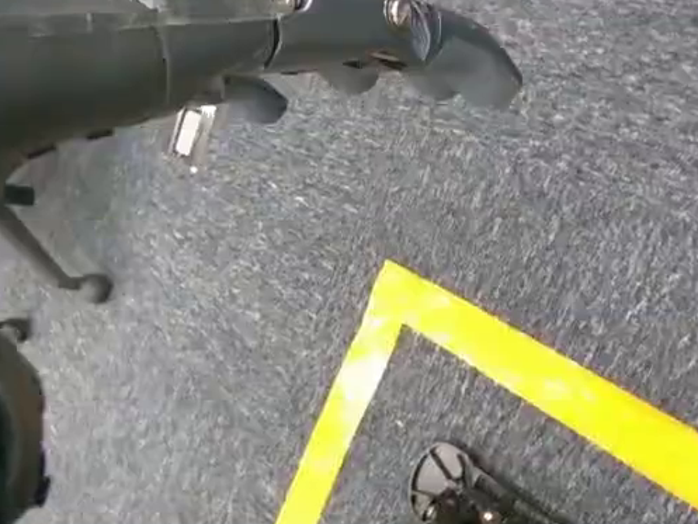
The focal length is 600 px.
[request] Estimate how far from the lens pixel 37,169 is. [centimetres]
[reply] 114.9cm
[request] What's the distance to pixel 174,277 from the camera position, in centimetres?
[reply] 84.8cm
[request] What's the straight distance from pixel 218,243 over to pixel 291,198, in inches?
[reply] 5.5in
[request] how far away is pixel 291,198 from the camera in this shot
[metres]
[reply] 0.712m
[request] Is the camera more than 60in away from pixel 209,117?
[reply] No
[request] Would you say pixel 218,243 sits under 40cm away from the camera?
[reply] No
